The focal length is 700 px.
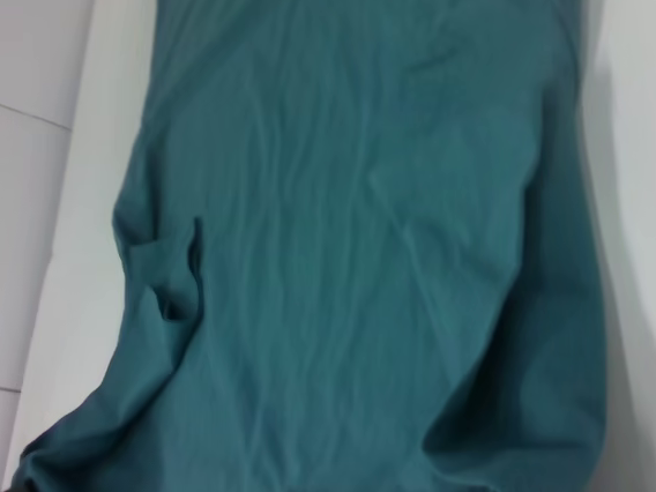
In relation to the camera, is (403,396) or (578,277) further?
(403,396)

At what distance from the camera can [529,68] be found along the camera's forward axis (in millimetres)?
285

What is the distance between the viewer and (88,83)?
1.022m

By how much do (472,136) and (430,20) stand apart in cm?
7.9

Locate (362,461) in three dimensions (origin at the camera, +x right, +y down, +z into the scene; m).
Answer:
(0.015, 0.094, 0.306)

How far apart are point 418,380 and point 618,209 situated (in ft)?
0.341

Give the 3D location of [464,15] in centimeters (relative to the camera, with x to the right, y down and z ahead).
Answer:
(6.3, -10.6, 32.4)

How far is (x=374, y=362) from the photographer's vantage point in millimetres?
317

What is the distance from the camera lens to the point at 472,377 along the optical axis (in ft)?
0.864

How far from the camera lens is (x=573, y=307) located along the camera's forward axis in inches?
9.72

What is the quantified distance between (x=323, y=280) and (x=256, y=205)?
0.107 meters

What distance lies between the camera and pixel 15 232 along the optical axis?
0.969 m

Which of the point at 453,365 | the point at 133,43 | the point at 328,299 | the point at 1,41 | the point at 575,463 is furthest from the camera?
the point at 1,41

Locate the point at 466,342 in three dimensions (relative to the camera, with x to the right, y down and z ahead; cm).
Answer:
(5.3, 3.7, 26.7)

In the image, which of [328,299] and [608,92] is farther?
[328,299]

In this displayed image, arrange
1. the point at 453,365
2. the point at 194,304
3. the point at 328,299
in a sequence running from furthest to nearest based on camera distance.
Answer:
the point at 194,304 → the point at 328,299 → the point at 453,365

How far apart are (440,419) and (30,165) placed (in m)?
0.892

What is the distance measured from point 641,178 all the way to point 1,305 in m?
0.883

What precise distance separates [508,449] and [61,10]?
107.0 centimetres

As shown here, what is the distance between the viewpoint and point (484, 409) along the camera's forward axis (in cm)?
25.9

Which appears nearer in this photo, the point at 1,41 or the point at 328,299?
the point at 328,299

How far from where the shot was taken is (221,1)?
613 mm

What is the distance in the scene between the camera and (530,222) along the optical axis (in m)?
0.262
